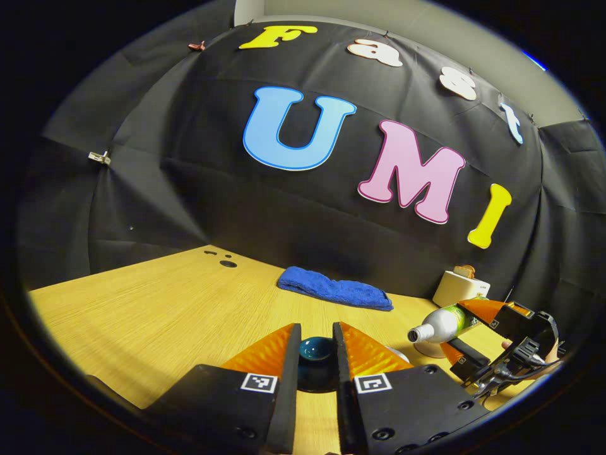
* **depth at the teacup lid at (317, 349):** 10.7 cm
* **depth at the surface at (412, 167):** 61.6 cm
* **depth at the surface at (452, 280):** 63.4 cm
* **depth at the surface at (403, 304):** 61.8 cm
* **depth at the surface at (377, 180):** 63.3 cm
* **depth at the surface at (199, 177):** 63.7 cm
